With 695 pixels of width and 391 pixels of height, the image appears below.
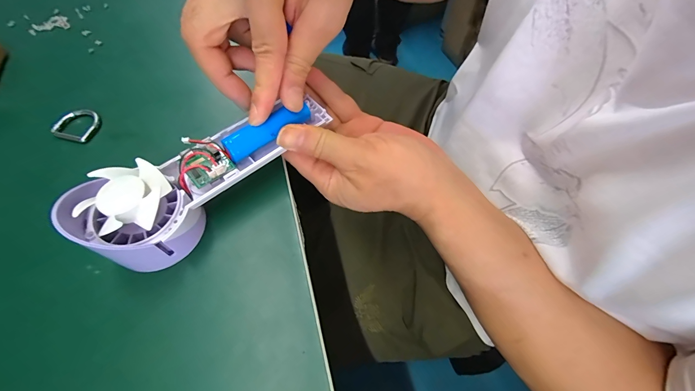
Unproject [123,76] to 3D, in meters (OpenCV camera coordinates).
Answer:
(-0.215, -0.114, 0.305)

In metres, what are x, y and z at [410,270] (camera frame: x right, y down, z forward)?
(0.067, 0.080, 0.339)

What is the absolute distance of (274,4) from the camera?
18.7 centimetres

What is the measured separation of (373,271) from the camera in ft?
1.107

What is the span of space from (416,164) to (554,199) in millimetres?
119

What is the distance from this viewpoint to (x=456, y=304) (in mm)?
326

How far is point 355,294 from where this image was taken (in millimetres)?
332

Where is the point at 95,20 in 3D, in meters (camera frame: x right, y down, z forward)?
(-0.275, -0.191, 0.347)

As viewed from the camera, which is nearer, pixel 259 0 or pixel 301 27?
pixel 259 0

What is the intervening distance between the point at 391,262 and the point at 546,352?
0.513 feet

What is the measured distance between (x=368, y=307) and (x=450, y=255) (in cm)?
13.2

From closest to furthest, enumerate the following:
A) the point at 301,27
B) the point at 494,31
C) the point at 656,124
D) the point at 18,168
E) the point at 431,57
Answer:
the point at 656,124, the point at 301,27, the point at 18,168, the point at 494,31, the point at 431,57

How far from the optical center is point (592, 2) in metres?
0.195

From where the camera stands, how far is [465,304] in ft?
1.050

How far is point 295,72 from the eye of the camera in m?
0.217

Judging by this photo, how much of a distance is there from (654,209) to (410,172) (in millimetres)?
127

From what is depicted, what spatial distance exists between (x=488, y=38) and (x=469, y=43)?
3.690 ft

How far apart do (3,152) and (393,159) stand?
0.317m

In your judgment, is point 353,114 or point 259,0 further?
point 353,114

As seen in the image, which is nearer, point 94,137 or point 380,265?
point 94,137

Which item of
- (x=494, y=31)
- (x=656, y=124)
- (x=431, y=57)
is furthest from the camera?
(x=431, y=57)

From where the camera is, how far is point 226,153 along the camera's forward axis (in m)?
0.219

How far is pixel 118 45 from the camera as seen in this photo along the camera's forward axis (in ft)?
1.067
